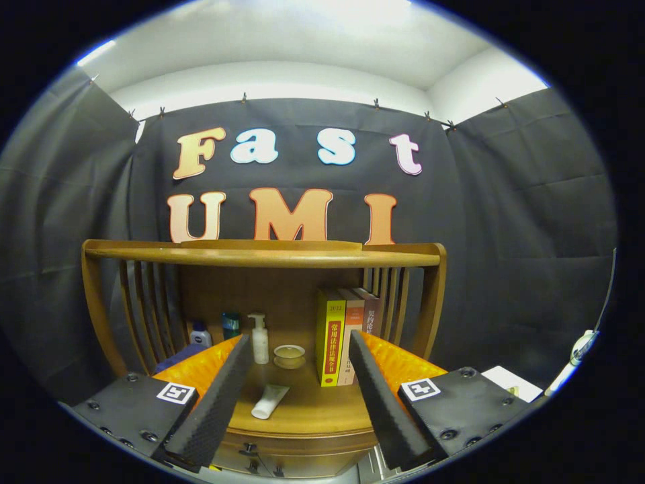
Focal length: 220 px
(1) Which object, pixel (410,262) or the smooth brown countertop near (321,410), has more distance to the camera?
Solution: The smooth brown countertop near (321,410)
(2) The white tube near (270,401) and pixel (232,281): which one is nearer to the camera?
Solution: The white tube near (270,401)
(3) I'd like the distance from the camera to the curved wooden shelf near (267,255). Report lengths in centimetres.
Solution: Around 24.2 centimeters
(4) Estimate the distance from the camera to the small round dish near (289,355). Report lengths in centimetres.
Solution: Around 50.4 centimeters
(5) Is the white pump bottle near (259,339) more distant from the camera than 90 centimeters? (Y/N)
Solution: N
